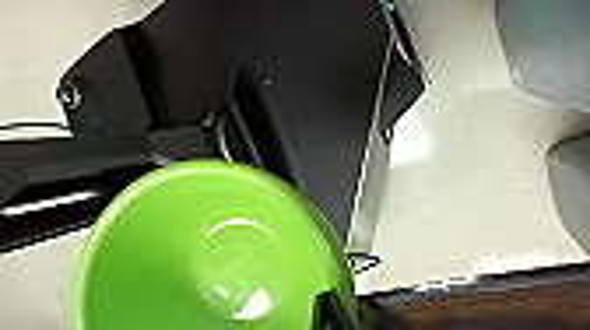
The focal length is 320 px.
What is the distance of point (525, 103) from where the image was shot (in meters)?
0.603

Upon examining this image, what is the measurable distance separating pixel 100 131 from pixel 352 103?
0.500 m

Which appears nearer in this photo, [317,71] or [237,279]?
[237,279]

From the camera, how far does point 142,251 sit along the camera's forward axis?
166mm

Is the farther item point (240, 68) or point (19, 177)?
point (240, 68)

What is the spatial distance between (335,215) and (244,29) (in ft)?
0.969

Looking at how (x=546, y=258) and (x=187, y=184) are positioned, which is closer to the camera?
(x=187, y=184)

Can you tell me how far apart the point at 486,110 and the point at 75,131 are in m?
0.824

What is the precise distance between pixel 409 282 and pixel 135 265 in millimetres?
720

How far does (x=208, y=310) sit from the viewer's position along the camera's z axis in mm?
173

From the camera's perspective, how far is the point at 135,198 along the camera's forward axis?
0.155 metres

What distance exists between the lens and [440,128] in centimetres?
66.0

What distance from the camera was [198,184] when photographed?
0.160 meters

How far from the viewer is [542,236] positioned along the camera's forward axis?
637mm

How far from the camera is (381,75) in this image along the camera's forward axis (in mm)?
392

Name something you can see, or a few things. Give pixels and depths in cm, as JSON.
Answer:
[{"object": "bright green bowl", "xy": [212, 258], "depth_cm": 18.0}]

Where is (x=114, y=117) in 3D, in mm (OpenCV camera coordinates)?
(-341, -90, 599)

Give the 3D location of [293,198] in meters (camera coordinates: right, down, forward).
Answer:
(0.000, 0.017, 0.159)
